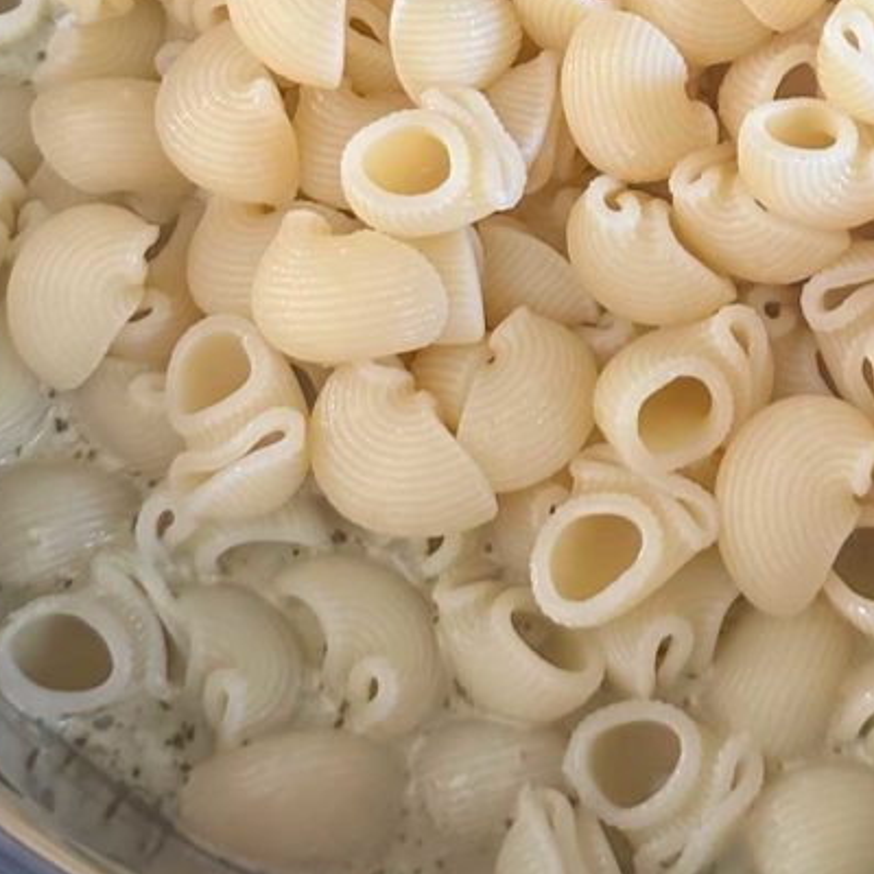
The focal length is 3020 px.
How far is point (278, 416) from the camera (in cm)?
41.7
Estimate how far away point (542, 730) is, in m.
0.417
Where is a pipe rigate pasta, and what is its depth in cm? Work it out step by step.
Position in the image: (296, 800)
Endpoints: (180, 807), (400, 794)
Apparent size = √((400 − 180)² + (807 − 794)²) = 220 px
Physical size ≈ 3.0 cm
Distance = focal length × physical size ÷ apparent size = 3020 × 3.0 ÷ 220 = 41.2 cm
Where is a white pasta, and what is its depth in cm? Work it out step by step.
Position in the image: (792, 497)
Endpoints: (757, 606), (827, 398)
Apparent size = √((827 − 757)² + (606 − 398)²) = 219 px
Physical size ≈ 2.9 cm
Distance = focal length × physical size ÷ apparent size = 3020 × 2.9 ÷ 219 = 40.0 cm
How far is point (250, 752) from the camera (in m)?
0.410
